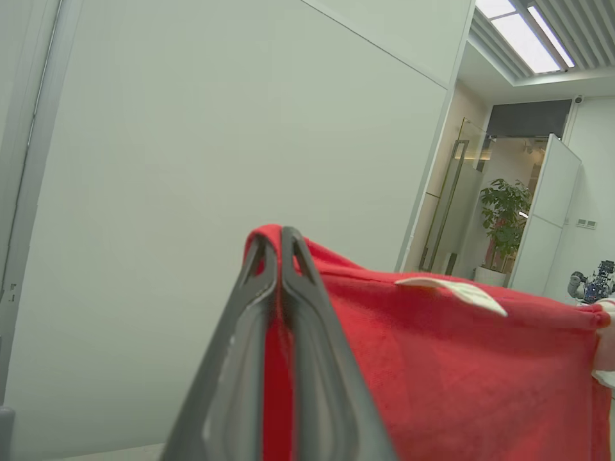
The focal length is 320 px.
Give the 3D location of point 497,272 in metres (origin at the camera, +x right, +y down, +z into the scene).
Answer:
(2.319, 0.512, 4.121)

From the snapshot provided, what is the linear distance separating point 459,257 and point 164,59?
434.4 cm

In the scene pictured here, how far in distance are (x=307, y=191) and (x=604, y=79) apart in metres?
3.56

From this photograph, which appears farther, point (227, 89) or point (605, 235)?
point (605, 235)

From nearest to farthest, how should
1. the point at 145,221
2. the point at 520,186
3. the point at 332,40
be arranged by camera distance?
1. the point at 145,221
2. the point at 332,40
3. the point at 520,186

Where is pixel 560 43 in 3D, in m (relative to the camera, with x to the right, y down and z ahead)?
(2.137, -1.583, 2.740)

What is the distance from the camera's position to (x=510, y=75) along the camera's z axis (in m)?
3.30

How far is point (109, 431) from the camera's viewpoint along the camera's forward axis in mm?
623

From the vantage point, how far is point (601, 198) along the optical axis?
291.2 centimetres

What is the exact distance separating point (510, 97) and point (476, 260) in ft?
6.61

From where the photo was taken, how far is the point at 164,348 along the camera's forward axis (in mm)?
655

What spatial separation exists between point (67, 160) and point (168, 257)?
0.848ft

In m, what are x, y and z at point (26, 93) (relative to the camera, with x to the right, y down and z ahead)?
(-0.454, -0.223, 0.434)

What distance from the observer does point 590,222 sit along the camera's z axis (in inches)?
115.81

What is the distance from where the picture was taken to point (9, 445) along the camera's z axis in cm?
51.9

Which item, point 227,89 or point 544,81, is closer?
point 227,89

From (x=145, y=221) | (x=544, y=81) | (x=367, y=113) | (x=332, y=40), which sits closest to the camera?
(x=145, y=221)

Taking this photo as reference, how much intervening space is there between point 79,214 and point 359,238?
66.0 cm

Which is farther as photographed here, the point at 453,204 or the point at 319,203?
the point at 453,204

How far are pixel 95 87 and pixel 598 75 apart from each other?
3.93m

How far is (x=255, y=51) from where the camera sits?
0.62 m

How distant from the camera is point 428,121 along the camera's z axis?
0.91 meters

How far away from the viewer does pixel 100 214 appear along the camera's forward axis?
21.19 inches
